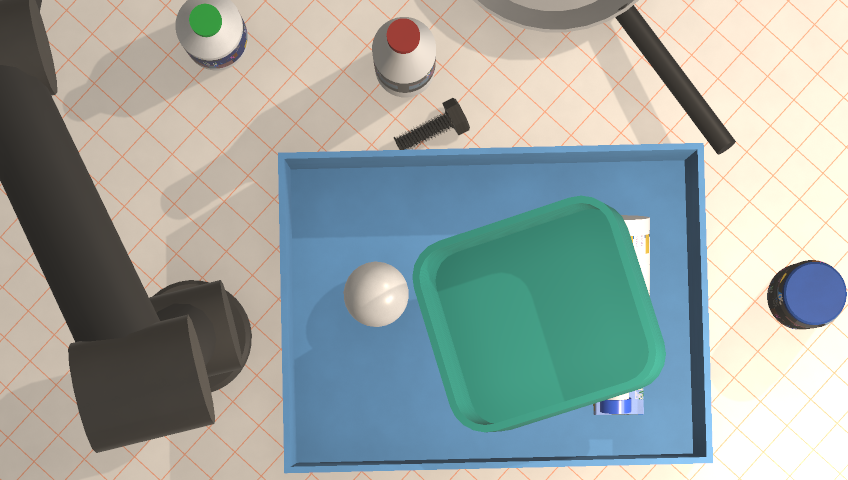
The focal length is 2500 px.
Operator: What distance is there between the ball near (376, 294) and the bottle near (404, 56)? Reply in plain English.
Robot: In the real scene, the ball near (376, 294) and the bottle near (404, 56) are separated by 0.8 feet, point to point.
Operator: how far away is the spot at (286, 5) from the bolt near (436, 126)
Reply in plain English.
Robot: The distance from the bolt near (436, 126) to the spot at (286, 5) is 0.6 feet.
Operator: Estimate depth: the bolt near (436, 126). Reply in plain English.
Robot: The camera is separated from the bolt near (436, 126) by 8.0 feet.
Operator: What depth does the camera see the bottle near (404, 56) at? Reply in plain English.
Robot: Measured from the camera, the bottle near (404, 56) is 7.5 feet away.
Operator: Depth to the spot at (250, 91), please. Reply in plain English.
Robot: As far as I can tell, the spot at (250, 91) is 8.1 feet from the camera.
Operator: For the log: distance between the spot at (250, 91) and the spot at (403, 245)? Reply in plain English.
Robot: The 3D distance between the spot at (250, 91) and the spot at (403, 245) comes to 0.7 feet.
